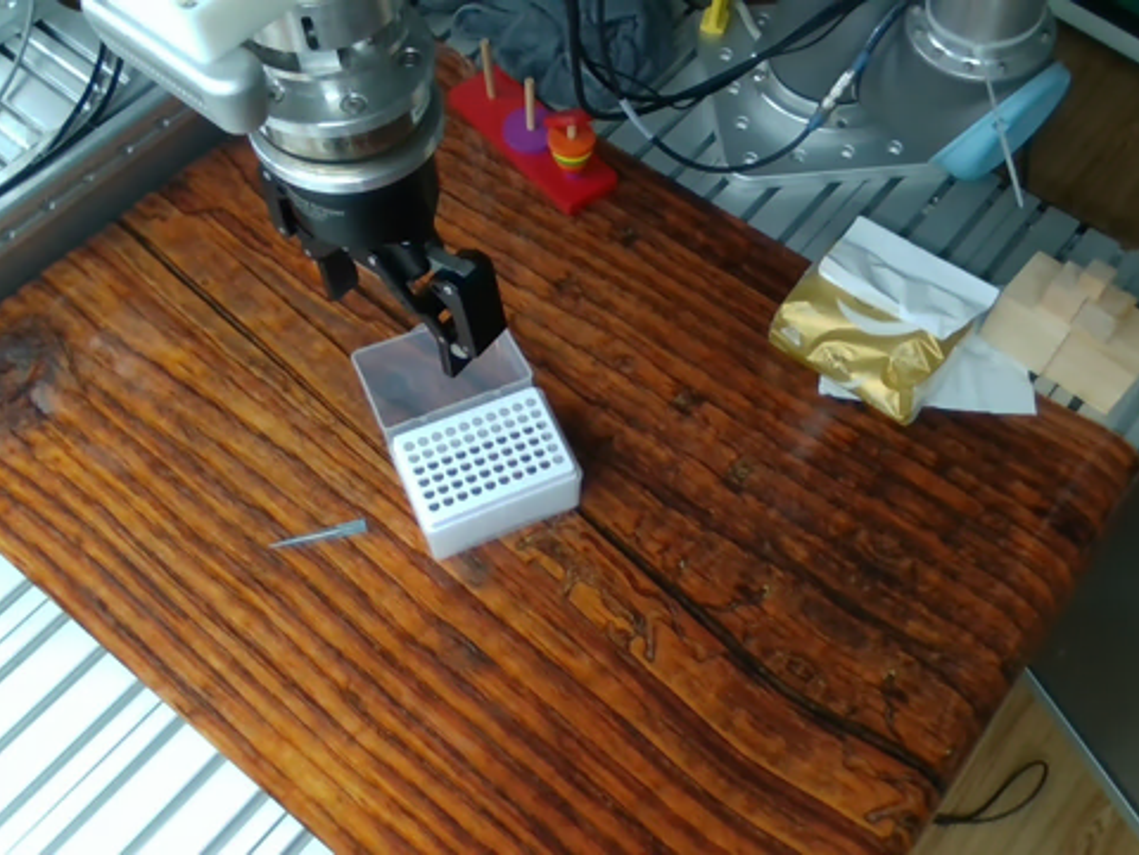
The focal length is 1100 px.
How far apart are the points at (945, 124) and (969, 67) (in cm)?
5.8
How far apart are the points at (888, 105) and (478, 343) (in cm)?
50.5
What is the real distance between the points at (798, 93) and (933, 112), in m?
0.157
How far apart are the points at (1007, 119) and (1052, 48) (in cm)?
5.9
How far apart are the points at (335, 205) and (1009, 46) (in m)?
0.548
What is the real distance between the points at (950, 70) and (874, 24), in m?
0.096
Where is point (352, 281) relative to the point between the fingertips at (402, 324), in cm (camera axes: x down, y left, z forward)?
-2.7, 3.2, 1.2
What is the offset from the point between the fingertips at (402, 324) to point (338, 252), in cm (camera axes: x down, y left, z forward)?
-4.0, 3.4, -1.5
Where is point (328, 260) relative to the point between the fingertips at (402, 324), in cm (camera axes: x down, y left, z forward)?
-3.5, 3.9, -1.9
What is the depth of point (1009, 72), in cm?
82.3
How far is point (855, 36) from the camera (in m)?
0.908
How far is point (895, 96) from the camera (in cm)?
90.0
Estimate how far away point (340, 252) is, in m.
0.636
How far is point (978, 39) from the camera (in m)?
0.805
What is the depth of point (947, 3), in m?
0.799
